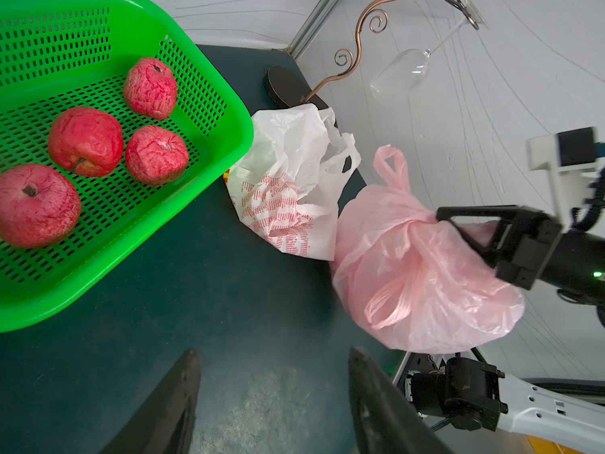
Query: If the gripper moved sideways into the wrinkled red apple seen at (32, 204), which side of the gripper, right or left, would lead into the contact, as the camera sees it?
1: left
2: right
Result: 1
Query: On which side of the wrinkled red apple, right or left as the camera sees it, should a brace go so it doesn't tip when the gripper pulls it sideways?
1: right
2: left
Result: 1
Query: Which way should a virtual pan shift the view, right or left, so that the pink bag seen at (420, 292) drifts toward the centre?
1: left
2: right
Result: 2
